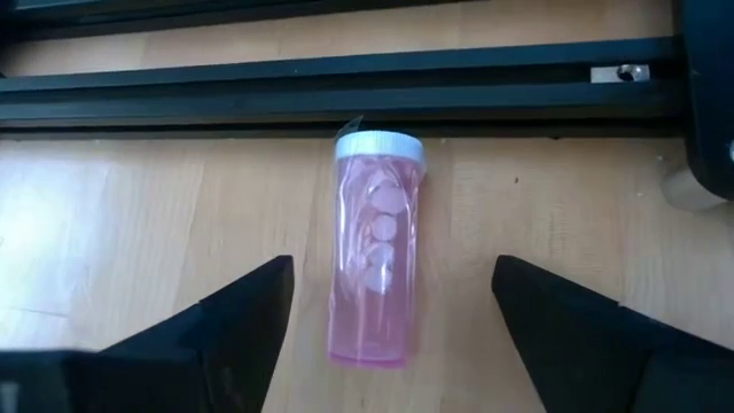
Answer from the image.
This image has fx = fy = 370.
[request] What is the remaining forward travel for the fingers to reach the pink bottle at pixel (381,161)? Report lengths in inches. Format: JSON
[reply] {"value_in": 0.3}
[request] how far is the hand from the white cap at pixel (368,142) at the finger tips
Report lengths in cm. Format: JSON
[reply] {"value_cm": 3.8}
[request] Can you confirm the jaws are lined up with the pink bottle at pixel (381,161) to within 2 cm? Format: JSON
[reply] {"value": false}
